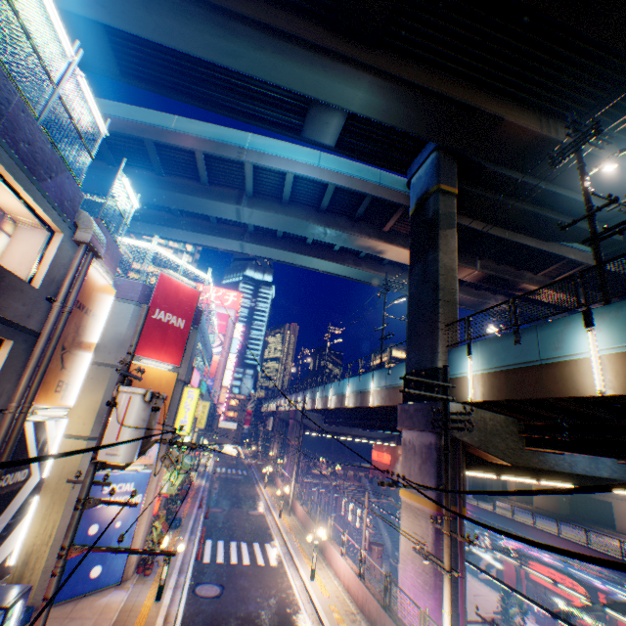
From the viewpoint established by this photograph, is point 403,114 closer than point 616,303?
No

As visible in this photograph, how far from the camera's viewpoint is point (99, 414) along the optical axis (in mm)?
13227

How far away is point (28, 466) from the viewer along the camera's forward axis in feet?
28.8

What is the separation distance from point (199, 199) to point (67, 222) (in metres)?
18.0

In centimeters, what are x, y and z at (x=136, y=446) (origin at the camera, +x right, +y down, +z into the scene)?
(-407, 308, 722)

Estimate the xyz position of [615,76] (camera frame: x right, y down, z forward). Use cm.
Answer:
(1518, -1185, 1570)

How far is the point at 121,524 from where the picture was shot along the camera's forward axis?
1352cm

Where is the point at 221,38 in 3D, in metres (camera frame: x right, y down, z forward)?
(-4.41, -13.23, 15.09)

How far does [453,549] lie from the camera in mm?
12766

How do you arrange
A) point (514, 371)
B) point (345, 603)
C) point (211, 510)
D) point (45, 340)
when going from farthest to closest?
1. point (211, 510)
2. point (345, 603)
3. point (514, 371)
4. point (45, 340)

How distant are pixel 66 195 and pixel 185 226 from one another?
75.5 ft

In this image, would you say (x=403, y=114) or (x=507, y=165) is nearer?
(x=403, y=114)

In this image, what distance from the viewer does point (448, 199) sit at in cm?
1873

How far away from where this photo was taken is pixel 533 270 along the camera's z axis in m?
30.9

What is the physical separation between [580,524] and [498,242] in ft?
138

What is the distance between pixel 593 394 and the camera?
893 centimetres

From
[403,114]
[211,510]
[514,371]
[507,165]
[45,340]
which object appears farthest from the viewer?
[211,510]

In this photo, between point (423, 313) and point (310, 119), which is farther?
point (310, 119)

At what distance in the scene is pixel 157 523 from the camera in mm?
15570

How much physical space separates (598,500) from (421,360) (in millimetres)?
51089

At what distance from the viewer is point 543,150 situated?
60.0 feet

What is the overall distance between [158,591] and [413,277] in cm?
1943

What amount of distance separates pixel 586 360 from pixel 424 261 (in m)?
10.1
